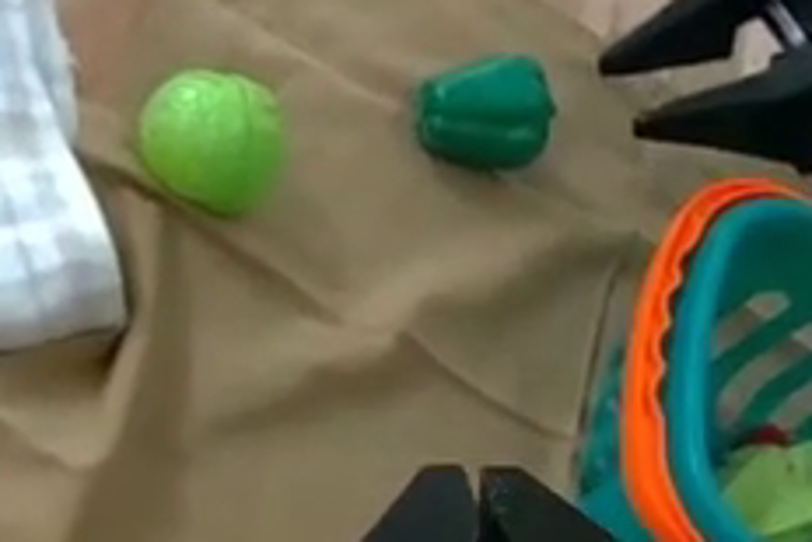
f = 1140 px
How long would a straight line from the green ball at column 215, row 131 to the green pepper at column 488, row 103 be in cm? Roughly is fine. approximately 13 cm
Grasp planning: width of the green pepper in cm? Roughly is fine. approximately 5 cm
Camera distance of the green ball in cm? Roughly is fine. approximately 38 cm
